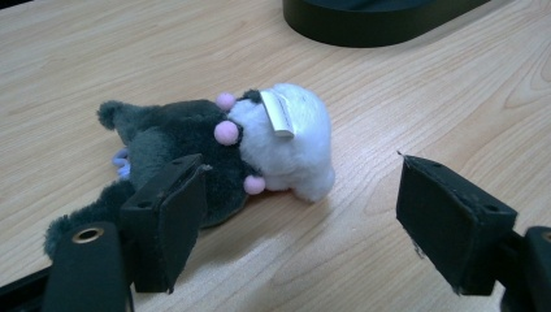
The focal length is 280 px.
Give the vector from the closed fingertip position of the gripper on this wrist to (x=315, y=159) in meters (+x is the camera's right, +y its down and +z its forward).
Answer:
(0.008, -0.006, 0.013)

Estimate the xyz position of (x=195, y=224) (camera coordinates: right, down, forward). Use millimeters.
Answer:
(-24, 21, 85)

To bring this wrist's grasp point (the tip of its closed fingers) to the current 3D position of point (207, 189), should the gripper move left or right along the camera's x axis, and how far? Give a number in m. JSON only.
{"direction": "left", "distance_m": 0.039}

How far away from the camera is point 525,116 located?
0.590 ft

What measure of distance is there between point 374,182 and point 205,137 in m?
0.096

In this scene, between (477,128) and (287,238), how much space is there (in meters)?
0.140

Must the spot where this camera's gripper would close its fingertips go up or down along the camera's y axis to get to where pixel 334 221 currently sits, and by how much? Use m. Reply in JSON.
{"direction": "down", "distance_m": 0.027}

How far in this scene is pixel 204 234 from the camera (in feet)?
0.488

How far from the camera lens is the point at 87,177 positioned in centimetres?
17.6

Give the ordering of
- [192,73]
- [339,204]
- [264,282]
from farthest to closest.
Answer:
[192,73] > [339,204] > [264,282]

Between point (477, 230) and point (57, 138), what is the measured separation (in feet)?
0.803

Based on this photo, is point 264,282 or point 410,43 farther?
point 410,43

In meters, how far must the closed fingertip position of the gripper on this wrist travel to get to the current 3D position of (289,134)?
0.017

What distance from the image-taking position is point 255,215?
153 millimetres

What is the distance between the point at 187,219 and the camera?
0.080 meters

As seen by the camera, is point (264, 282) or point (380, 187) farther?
point (380, 187)

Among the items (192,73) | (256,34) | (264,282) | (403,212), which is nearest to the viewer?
(403,212)

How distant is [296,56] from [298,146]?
14.4 cm

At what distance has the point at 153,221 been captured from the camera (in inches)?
2.59

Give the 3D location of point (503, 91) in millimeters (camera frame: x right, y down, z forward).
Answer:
(159, -45, 195)

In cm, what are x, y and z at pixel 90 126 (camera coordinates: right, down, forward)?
(-13.6, -2.2, 20.5)

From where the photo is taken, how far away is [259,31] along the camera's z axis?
269 mm

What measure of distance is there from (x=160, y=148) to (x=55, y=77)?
0.202 m

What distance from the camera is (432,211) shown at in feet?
0.261

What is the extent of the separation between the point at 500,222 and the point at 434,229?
0.69 inches

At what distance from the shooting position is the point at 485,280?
0.068 meters

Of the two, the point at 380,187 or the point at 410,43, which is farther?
the point at 410,43
